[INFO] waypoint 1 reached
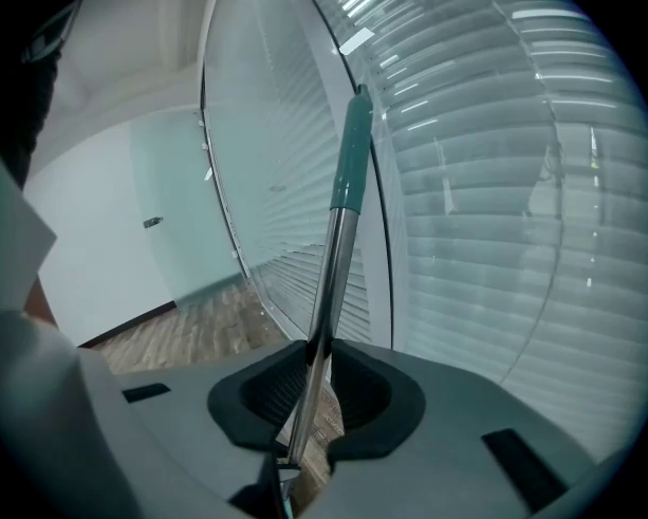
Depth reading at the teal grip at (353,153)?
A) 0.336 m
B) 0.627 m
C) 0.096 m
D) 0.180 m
C) 0.096 m
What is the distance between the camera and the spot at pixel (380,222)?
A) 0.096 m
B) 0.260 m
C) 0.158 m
C) 0.158 m
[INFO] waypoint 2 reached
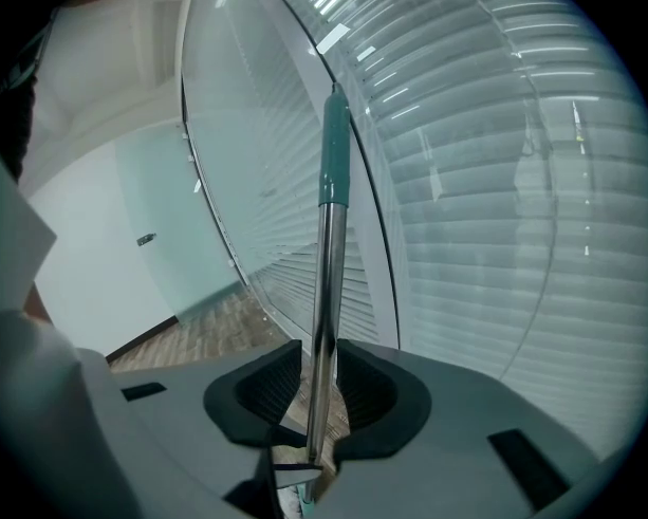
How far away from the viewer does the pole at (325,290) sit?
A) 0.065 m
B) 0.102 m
B) 0.102 m
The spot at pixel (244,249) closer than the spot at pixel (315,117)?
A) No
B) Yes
A) No
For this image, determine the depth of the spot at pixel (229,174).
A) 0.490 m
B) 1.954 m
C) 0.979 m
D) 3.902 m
A) 0.490 m
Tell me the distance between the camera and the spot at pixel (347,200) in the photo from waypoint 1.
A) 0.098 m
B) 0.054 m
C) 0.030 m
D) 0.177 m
A) 0.098 m
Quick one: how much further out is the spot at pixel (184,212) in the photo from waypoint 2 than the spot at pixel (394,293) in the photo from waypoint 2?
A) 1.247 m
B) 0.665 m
A) 1.247 m
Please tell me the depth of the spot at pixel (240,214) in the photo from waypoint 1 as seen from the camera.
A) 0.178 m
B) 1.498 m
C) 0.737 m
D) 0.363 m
C) 0.737 m
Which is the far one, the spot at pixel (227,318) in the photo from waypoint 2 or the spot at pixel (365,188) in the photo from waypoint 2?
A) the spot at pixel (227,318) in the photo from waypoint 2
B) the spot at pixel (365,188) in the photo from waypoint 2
A) the spot at pixel (227,318) in the photo from waypoint 2
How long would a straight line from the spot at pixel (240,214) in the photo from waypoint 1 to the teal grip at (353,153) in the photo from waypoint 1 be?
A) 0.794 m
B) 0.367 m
A) 0.794 m
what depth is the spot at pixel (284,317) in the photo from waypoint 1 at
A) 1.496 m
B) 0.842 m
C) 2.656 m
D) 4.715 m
B) 0.842 m
